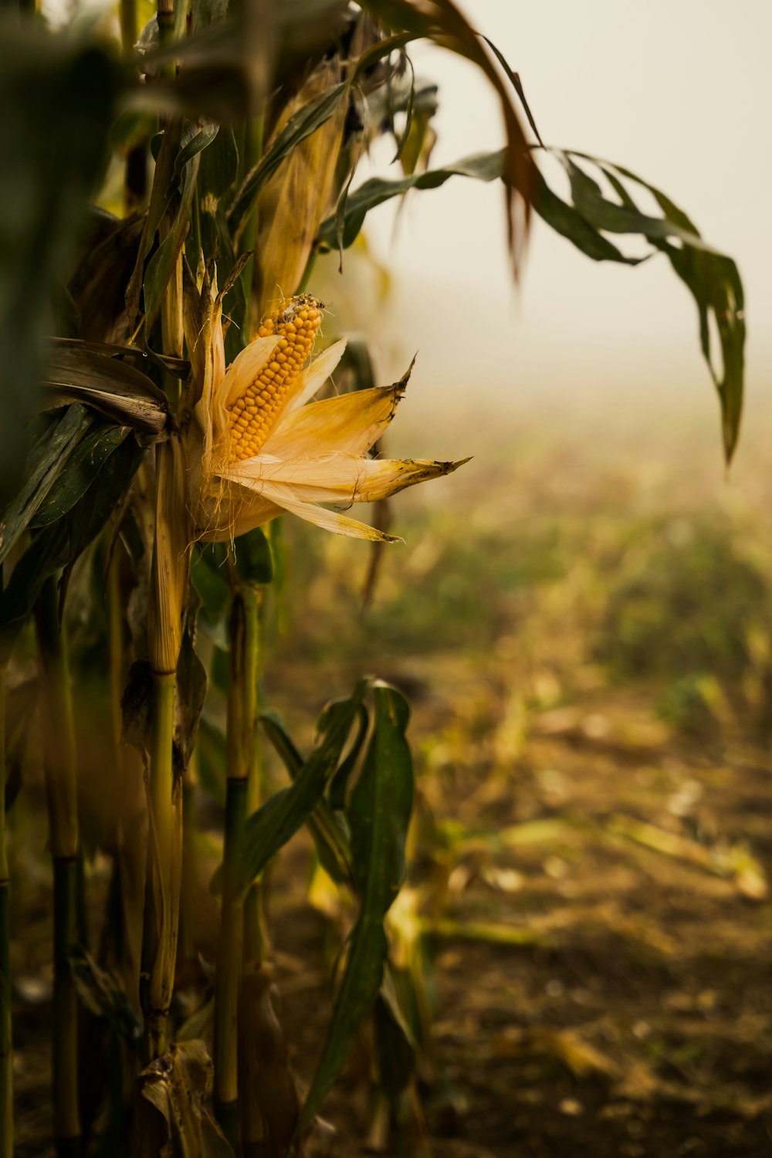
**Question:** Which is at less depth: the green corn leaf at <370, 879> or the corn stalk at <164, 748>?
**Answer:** The corn stalk.

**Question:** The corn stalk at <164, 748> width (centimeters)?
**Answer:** 1.9 cm.

